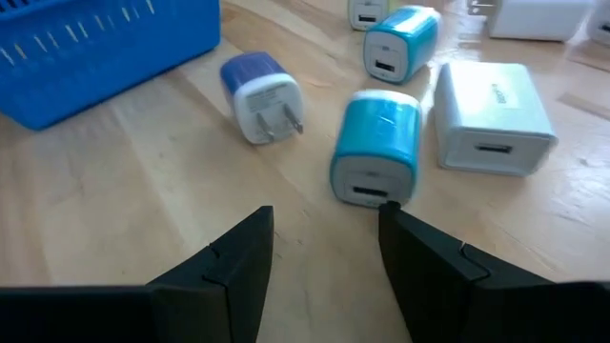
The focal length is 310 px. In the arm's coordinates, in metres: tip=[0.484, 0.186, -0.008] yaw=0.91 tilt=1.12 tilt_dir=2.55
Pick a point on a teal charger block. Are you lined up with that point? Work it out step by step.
Teal charger block: at (376, 149)
Going straight down, the gripper lands at: (334, 231)
Gap right in the image ≈ 0.016 m
Gap up in the image ≈ 0.011 m
Image right, in the arm's axes = (cos(yaw), sin(yaw)) = (cos(0.91), sin(0.91)) = (0.614, 0.790)
Image up, in the arm's axes = (-sin(yaw), cos(yaw)) = (-0.790, 0.614)
Move = gap right × image right + gap up × image up = 0.016 × (0.614, 0.790) + 0.011 × (-0.790, 0.614) = (0.001, 0.019) m
Goal = tip + move = (0.484, 0.186) + (0.001, 0.019) = (0.485, 0.205) m
Distance to move = √(0.001² + 0.019²) = 0.019 m
Lined up (within 0.02 m)? 0.019 < 0.02, so yes
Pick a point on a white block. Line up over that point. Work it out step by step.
White block: at (492, 116)
Going straight down, the gripper lands at: (334, 231)
Gap right in the image ≈ 0.062 m
Gap up in the image ≈ 0.031 m
Image right, in the arm's axes = (cos(yaw), sin(yaw)) = (cos(0.91), sin(0.91)) = (0.614, 0.790)
Image up, in the arm's axes = (-sin(yaw), cos(yaw)) = (-0.790, 0.614)
Move = gap right × image right + gap up × image up = 0.062 × (0.614, 0.790) + 0.031 × (-0.790, 0.614) = (0.014, 0.068) m
Goal = tip + move = (0.484, 0.186) + (0.014, 0.068) = (0.498, 0.254) m
Distance to move = √(0.014² + 0.068²) = 0.069 m
Lined up before the move (within 0.02 m)? 0.069 ≥ 0.02, so no
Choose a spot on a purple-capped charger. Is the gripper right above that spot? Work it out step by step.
Purple-capped charger: at (261, 97)
Going straight down, the gripper lands at: (334, 231)
Gap right in the image ≈ -0.025 m
Gap up in the image ≈ 0.050 m
Image right, in the arm's axes = (cos(yaw), sin(yaw)) = (cos(0.91), sin(0.91)) = (0.614, 0.790)
Image up, in the arm's axes = (-sin(yaw), cos(yaw)) = (-0.790, 0.614)
Move = gap right × image right + gap up × image up = -0.025 × (0.614, 0.790) + 0.050 × (-0.790, 0.614) = (-0.055, 0.011) m
Goal = tip + move = (0.484, 0.186) + (-0.055, 0.011) = (0.429, 0.197) m
Distance to move = √((-0.055)² + 0.011²) = 0.056 m
Lined up (within 0.02 m)? 0.056 ≥ 0.02, so no
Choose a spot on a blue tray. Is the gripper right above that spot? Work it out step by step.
Blue tray: at (105, 43)
Going straight down, the gripper lands at: (334, 231)
Gap right in the image ≈ -0.112 m
Gap up in the image ≈ 0.099 m
Image right, in the arm's axes = (cos(yaw), sin(yaw)) = (cos(0.91), sin(0.91)) = (0.614, 0.790)
Image up, in the arm's axes = (-sin(yaw), cos(yaw)) = (-0.790, 0.614)
Move = gap right × image right + gap up × image up = -0.112 × (0.614, 0.790) + 0.099 × (-0.790, 0.614) = (-0.147, -0.028) m
Goal = tip + move = (0.484, 0.186) + (-0.147, -0.028) = (0.337, 0.158) m
Distance to move = √((-0.147)² + (-0.028)²) = 0.150 m
Lined up (within 0.02 m)? 0.150 ≥ 0.02, so no
